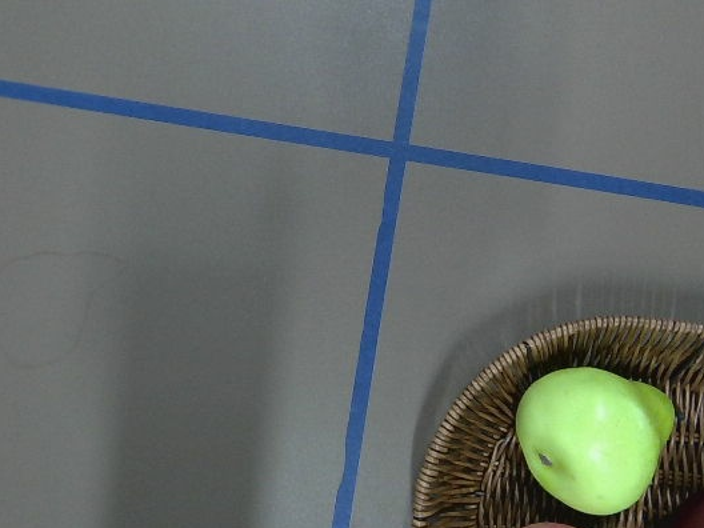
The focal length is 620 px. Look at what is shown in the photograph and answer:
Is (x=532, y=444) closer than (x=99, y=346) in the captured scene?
Yes

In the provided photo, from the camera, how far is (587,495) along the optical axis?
1.011 ft

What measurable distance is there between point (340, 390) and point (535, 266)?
140 mm

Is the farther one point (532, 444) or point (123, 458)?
point (123, 458)

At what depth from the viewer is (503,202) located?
14.75 inches

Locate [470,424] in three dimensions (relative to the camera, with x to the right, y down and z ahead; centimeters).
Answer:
(6.5, 8.9, 33.9)

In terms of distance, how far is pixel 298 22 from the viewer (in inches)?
14.91

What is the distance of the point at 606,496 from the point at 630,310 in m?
0.12

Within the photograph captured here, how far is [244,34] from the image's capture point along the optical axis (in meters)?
0.38

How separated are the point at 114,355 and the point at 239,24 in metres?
0.21

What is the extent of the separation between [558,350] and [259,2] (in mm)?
272

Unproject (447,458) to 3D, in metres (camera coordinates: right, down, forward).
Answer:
(0.052, 0.106, 0.334)

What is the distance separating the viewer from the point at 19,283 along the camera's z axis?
369mm

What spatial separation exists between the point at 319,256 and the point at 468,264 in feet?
0.30

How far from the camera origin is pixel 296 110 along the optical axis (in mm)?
376

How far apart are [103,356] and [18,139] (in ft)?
0.46

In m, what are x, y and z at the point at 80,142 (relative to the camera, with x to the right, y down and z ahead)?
(-0.163, -0.073, 0.374)

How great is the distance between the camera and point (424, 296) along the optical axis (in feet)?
1.22

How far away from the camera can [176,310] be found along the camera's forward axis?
369 mm

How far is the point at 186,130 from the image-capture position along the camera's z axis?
0.38m

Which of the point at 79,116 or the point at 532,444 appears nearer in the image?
the point at 532,444
